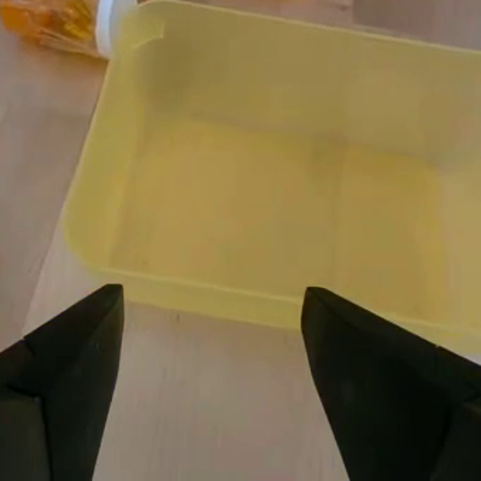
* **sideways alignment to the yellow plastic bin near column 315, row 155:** right: 6.8 cm
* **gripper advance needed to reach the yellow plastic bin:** 15.6 cm
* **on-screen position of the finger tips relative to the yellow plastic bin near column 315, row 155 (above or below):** below
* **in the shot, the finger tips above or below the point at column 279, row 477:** above
